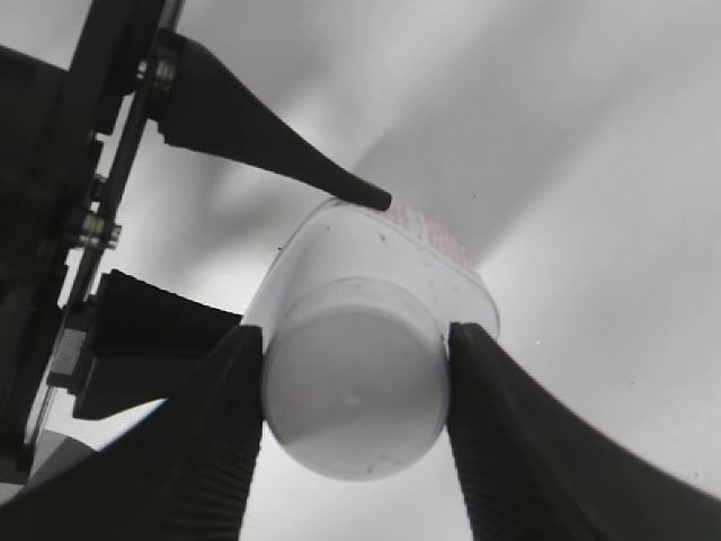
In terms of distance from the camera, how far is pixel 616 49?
210 mm

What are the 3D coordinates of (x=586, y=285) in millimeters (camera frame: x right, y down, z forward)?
(91, 14, 228)

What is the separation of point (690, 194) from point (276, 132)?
16.6 centimetres

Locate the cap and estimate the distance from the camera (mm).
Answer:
(355,389), 109 mm

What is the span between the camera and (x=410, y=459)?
112mm

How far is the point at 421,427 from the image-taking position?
4.32 inches

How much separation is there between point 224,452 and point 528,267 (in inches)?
6.65

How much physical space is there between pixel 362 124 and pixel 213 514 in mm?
171

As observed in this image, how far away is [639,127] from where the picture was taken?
21.4 cm

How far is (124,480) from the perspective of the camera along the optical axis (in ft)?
0.221

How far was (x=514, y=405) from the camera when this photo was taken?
85 millimetres

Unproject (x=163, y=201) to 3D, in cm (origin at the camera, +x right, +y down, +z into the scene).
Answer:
(-8.7, -2.2, 24.2)

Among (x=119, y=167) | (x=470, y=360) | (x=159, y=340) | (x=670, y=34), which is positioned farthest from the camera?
(x=670, y=34)

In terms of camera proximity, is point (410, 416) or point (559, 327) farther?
point (559, 327)

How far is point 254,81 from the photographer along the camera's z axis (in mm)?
228

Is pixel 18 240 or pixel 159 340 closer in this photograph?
pixel 18 240

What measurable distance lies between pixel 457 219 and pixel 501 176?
0.96 inches

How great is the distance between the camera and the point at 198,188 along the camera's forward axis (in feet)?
0.787
